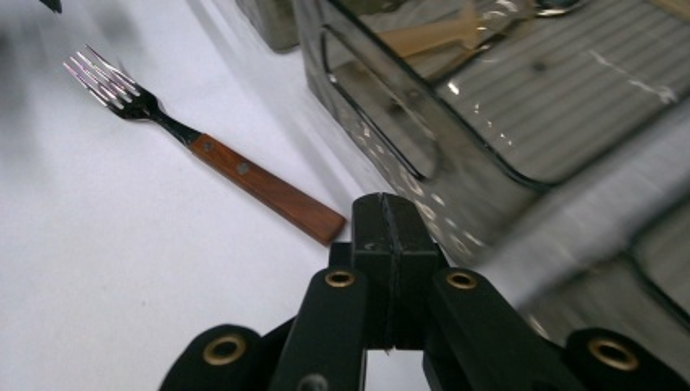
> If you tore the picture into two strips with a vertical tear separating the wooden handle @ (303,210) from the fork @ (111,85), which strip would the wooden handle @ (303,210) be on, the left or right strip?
Right
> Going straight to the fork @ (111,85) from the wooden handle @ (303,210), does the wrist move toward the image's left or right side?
Left
